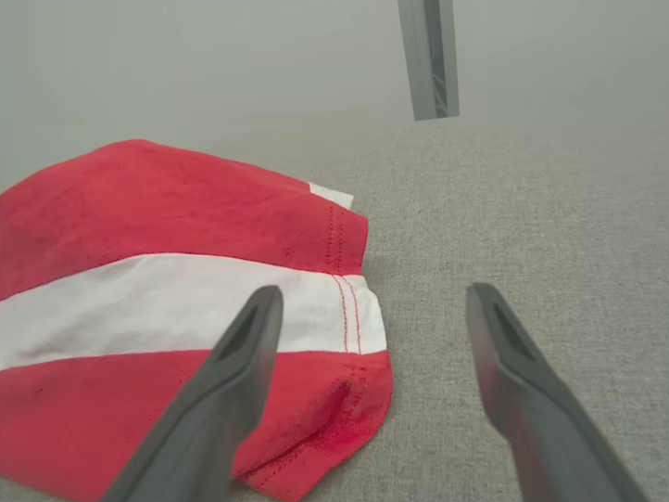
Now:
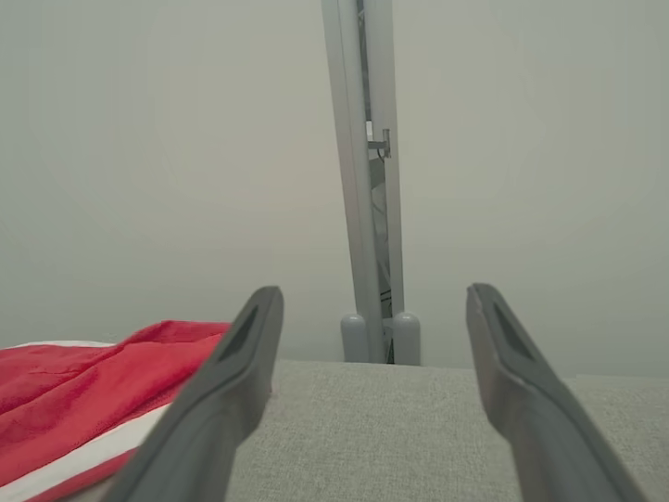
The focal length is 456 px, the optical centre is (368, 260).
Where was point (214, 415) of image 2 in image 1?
on the gripper
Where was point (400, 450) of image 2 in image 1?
[492, 135]
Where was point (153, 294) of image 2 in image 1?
[223, 135]
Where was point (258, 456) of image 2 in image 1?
[378, 154]
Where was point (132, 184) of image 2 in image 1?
[191, 21]
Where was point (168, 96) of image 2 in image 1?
out of view
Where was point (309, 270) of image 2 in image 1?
[367, 87]
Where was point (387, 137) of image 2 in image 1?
out of view
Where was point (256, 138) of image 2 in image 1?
out of view
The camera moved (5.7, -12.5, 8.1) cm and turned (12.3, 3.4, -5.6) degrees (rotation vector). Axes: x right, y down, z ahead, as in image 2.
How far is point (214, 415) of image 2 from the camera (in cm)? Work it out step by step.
In image 1: it moves with the camera, so can't triangulate
Depth ≈ 7.5 cm
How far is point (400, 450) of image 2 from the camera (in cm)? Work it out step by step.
In image 1: (492, 135)
Lens distortion: small
With the camera's turn undone = (492, 135) rotated by (-12.3, -3.4, 5.6) degrees = (466, 247)
Shift in y = 247 - 450 = -203 px
Pixels from centre = 247 - 260 = -13 px
Depth = (focal length × move down - pixels from centre × move ahead) / shift = (456 × (-12.5) - (-13) × 8.1) / (-203) = (-5700 - (-105.3)) / (-203) = -5594.7 / (-203) = 27.6 cm
